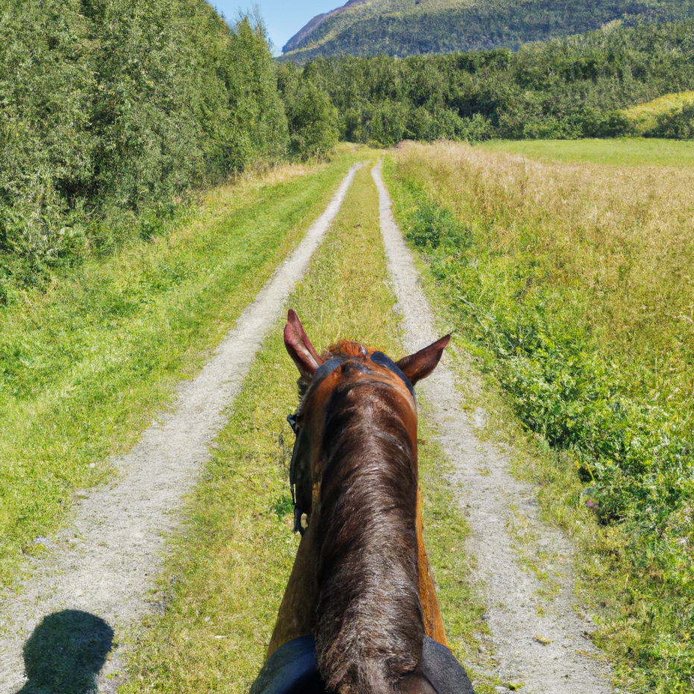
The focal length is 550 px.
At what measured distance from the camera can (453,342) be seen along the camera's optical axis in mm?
8890

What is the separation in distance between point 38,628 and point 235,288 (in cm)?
875

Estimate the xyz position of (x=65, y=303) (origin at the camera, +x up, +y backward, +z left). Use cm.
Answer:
(83, -1050, 533)

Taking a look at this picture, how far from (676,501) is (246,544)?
12.1 feet

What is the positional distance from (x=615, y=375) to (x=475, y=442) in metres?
2.03

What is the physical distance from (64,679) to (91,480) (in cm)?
243

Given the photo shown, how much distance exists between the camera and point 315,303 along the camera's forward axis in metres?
10.0

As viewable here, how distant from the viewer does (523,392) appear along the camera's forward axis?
275 inches

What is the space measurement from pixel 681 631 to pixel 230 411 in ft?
17.0

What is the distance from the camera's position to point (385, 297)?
1075 cm

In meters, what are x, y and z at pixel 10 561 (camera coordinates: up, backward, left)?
(-1.68, -4.29, 2.62)

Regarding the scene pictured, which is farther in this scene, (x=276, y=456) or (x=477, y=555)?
(x=276, y=456)

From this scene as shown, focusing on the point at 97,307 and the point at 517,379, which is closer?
the point at 517,379

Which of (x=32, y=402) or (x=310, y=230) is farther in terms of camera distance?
(x=310, y=230)

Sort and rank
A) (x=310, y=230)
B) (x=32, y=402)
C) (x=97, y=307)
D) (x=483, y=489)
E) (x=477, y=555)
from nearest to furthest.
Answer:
(x=477, y=555) < (x=483, y=489) < (x=32, y=402) < (x=97, y=307) < (x=310, y=230)

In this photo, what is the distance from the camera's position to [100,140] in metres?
14.7

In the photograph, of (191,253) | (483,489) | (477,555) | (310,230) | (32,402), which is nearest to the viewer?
(477,555)

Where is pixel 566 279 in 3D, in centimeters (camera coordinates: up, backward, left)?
(124, -991, -400)

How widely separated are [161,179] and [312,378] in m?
17.8

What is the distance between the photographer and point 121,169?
15.5 metres

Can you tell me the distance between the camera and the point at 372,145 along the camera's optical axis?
246 feet

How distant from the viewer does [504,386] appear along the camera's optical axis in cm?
740

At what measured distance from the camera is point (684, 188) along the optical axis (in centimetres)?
1540
